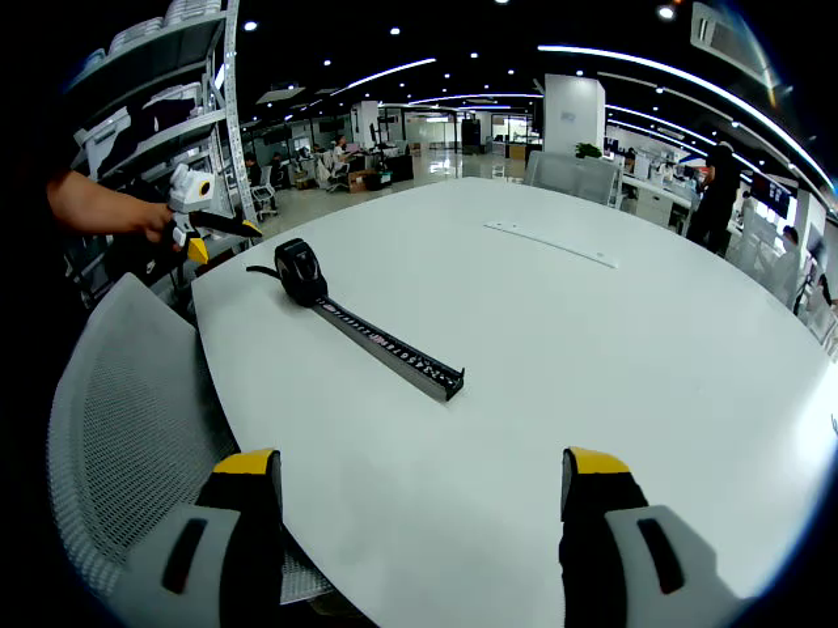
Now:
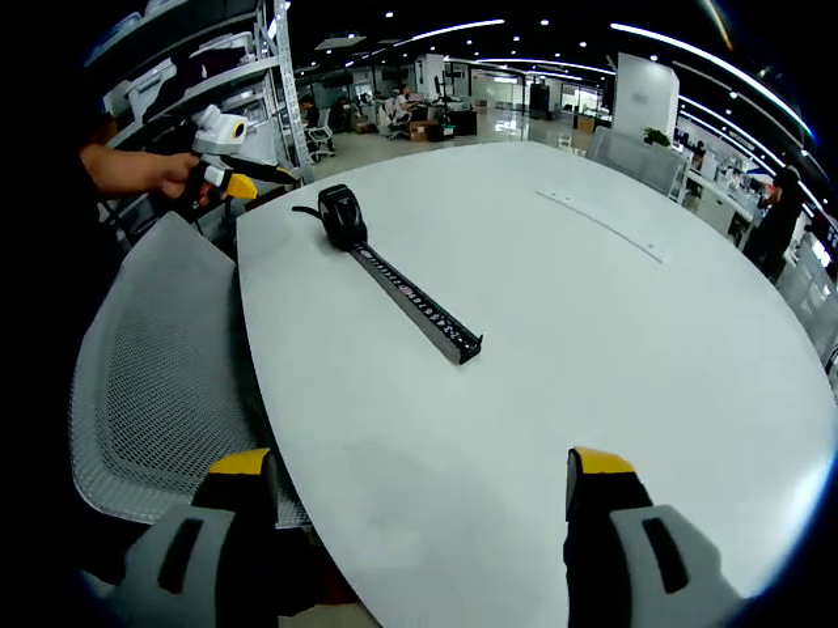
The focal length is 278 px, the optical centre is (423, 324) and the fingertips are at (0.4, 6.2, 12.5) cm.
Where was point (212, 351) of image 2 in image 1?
[186, 424]
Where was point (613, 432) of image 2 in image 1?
[602, 441]
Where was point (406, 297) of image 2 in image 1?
[379, 345]
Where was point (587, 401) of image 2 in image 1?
[570, 412]
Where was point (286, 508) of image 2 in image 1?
[292, 579]
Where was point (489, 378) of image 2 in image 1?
[476, 411]
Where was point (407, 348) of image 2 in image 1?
[388, 394]
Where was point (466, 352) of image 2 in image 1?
[451, 388]
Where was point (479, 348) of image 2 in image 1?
[462, 382]
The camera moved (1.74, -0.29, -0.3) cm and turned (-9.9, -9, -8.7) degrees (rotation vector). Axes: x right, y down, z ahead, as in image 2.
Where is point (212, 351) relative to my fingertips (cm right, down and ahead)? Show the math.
Match in image 1: (186, 424)
Lens distortion: too large to triangulate
Estimated depth ≈ 24.3 cm
Right of the camera ≈ -23.4 cm
Down from the camera ≈ 3.0 cm
From the fingertips = (right, down, depth) - fingertips = (-23.4, 3.0, 24.3) - (0.4, 6.2, 12.5) = (-23.8, -3.2, 11.8) cm
Between the fingers? no
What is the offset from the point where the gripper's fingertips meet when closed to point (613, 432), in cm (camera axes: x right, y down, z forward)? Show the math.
Match in image 1: (602, 441)
Lens distortion: too large to triangulate
Estimated depth ≈ 18.2 cm
Right of the camera ≈ 16.2 cm
Down from the camera ≈ 9.2 cm
From the fingertips = (right, down, depth) - fingertips = (16.2, 9.2, 18.2) - (0.4, 6.2, 12.5) = (15.8, 3.0, 5.7) cm
Between the fingers? no
